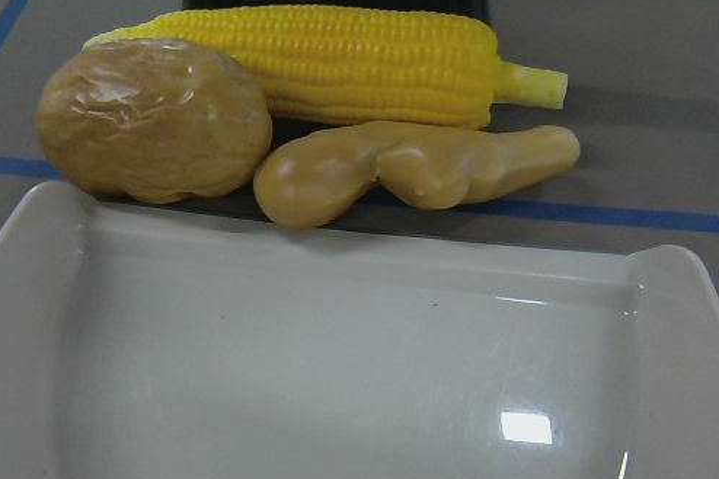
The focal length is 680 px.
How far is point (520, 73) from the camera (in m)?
0.29
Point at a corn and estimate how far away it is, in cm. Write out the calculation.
Location: (338, 66)
Edge pixels: (322, 123), (329, 6)
Apparent span = sqrt((329 - 322)^2 + (123 - 6)^2) = 117 px
Physical span: about 4.7 cm
Depth = focal length * physical span / apparent span = 680 * 4.7 / 117 = 27.3 cm
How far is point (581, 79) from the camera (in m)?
0.34
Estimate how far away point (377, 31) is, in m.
0.27
